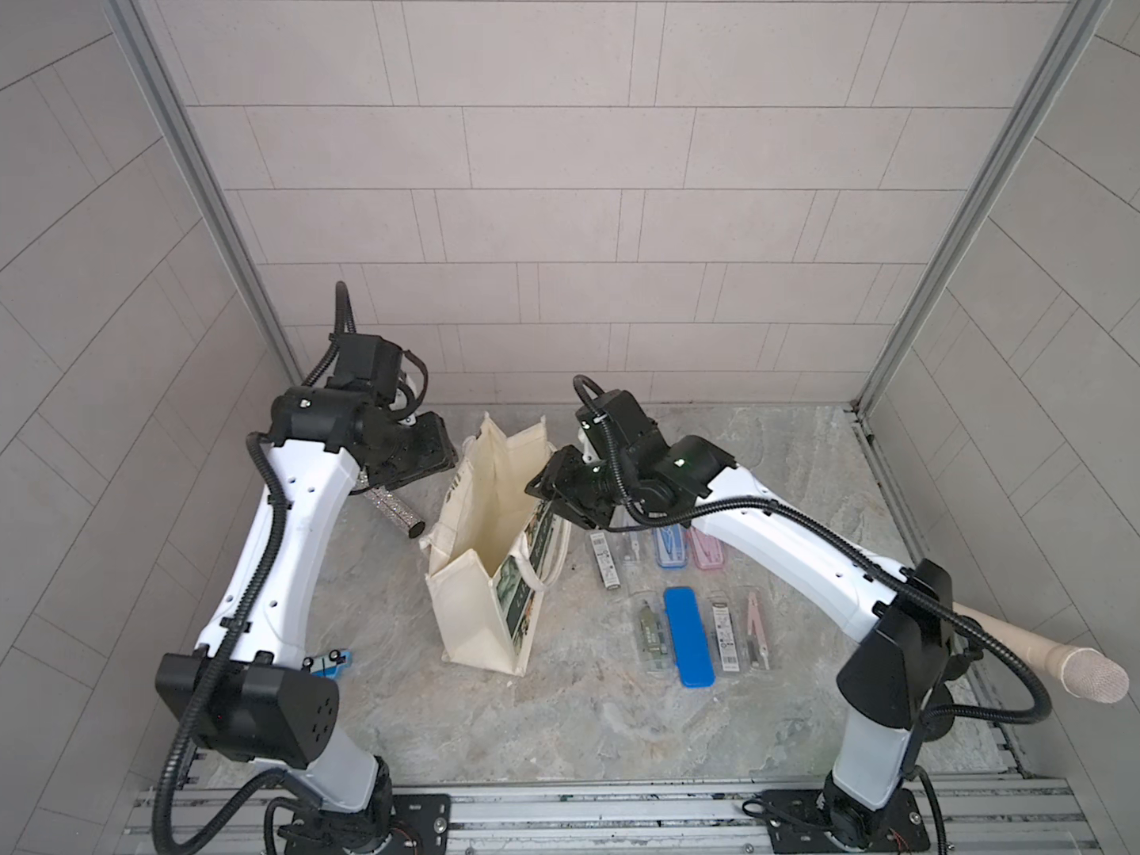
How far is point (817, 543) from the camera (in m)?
0.50
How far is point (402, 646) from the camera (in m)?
0.89
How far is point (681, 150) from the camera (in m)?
0.87
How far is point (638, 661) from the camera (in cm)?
87.4
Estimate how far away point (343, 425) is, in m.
0.49
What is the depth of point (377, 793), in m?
0.65
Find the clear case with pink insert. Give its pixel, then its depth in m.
(758, 645), 0.881 m
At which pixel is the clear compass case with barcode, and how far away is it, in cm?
(726, 617), 90.3 cm
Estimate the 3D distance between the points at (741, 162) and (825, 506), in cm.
60.0
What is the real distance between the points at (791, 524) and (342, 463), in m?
0.39
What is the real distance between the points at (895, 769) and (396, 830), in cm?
57.5
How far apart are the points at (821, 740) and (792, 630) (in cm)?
15.7
